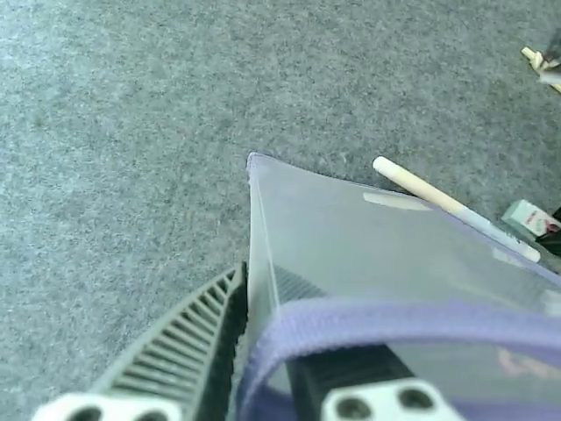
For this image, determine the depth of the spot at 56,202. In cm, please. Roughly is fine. 26 cm
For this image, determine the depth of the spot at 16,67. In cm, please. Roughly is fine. 28 cm
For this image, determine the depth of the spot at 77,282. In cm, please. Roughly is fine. 25 cm
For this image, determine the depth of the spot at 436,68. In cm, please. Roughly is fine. 33 cm
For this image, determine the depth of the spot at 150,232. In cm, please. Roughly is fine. 27 cm
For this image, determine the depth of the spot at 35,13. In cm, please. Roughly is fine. 30 cm
